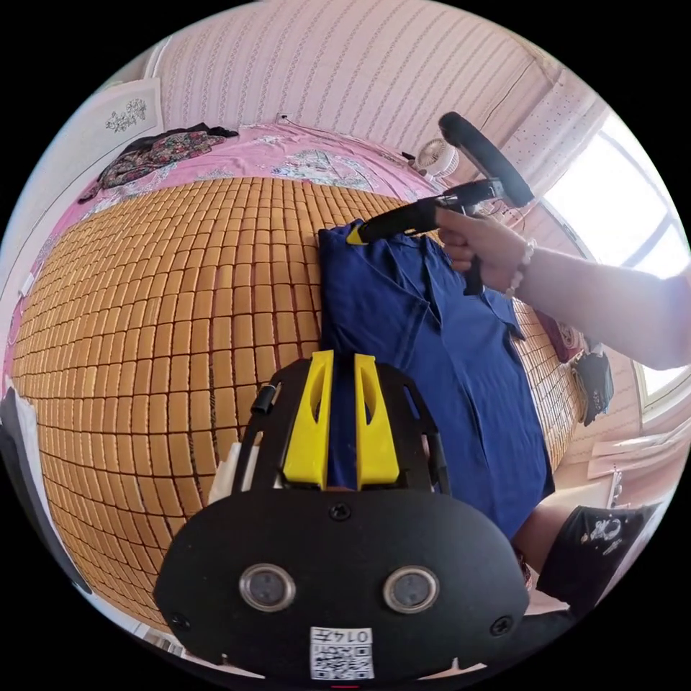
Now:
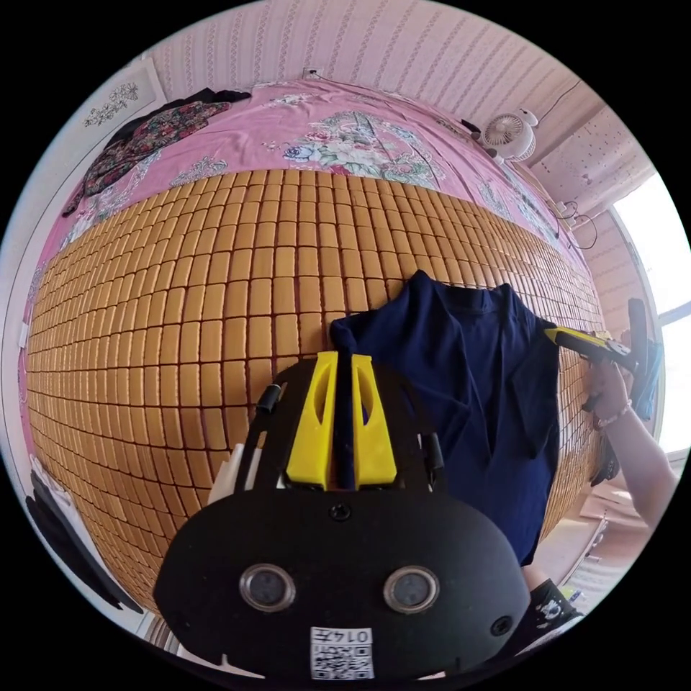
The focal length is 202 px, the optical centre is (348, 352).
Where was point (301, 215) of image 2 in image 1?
[285, 198]
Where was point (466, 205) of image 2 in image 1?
[393, 200]
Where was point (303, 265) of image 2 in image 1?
[287, 216]
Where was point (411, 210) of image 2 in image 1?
[352, 200]
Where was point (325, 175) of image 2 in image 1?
[298, 183]
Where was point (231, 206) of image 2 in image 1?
[241, 192]
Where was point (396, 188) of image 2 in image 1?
[343, 192]
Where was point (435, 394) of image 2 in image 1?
[375, 272]
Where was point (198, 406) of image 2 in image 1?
[213, 268]
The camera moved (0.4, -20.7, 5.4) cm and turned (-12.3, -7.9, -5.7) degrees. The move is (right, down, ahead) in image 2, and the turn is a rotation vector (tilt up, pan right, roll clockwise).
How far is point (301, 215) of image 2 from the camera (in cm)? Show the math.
Match in image 1: (285, 198)
Lens distortion: too large to triangulate
Depth ≈ 19.9 cm
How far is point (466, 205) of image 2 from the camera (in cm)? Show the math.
Match in image 1: (393, 200)
Lens distortion: too large to triangulate
Depth ≈ 27.4 cm
